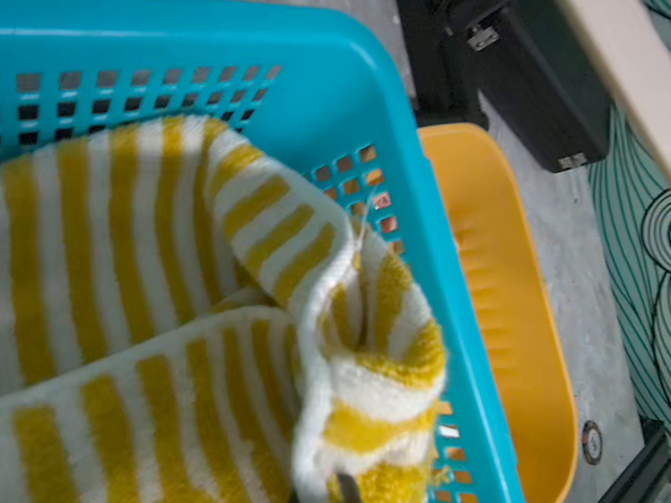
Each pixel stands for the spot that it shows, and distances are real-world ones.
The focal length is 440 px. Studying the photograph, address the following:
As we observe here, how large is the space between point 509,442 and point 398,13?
1.048 feet

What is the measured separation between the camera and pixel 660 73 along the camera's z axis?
0.13 m

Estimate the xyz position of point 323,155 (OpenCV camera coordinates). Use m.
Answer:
(-0.006, -0.044, 0.213)

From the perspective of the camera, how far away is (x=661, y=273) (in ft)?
1.91

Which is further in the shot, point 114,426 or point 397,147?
point 397,147

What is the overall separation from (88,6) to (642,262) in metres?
0.68

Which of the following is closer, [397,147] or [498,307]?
[397,147]

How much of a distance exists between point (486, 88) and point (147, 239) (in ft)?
1.19

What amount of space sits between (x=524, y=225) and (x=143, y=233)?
26.5cm

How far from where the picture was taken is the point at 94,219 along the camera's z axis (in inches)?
5.86

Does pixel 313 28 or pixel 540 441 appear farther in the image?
pixel 540 441

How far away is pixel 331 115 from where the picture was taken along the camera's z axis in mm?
201

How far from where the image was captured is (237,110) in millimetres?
186

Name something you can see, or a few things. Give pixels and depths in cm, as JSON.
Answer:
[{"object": "yellow-and-white striped towel", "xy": [112, 262], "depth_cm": 15.1}]

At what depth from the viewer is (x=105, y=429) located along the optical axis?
116 mm

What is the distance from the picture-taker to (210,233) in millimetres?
164

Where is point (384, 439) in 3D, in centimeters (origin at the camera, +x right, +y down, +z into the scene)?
(1.1, 4.1, 10.3)

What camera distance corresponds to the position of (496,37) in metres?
0.37
